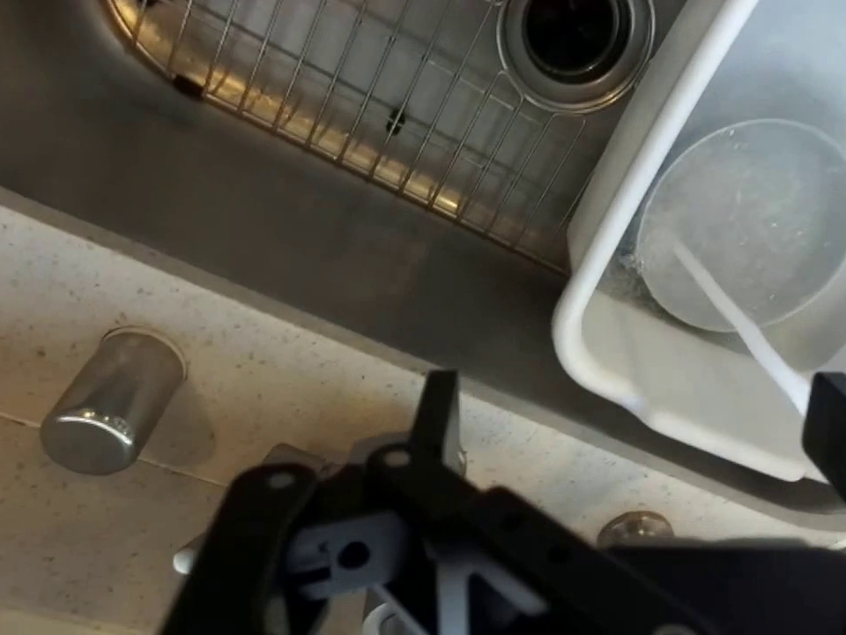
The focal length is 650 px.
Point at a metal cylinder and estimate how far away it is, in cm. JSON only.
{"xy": [101, 420], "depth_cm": 29.3}
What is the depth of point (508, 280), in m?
0.548
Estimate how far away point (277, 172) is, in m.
0.491
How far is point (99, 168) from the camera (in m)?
0.376
